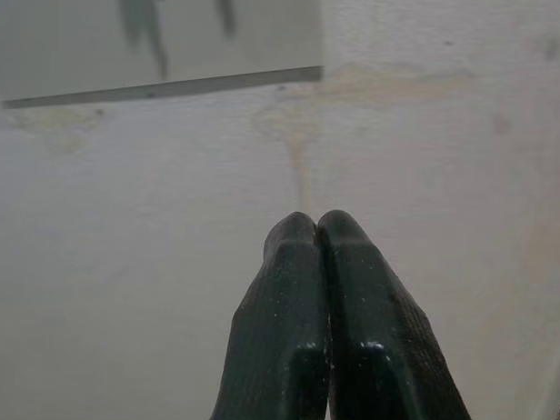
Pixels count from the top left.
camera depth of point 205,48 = 12 inches.
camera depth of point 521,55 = 11 inches.
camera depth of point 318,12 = 11 inches.
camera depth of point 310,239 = 3 inches.
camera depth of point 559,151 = 13 inches.
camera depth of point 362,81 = 12 inches.
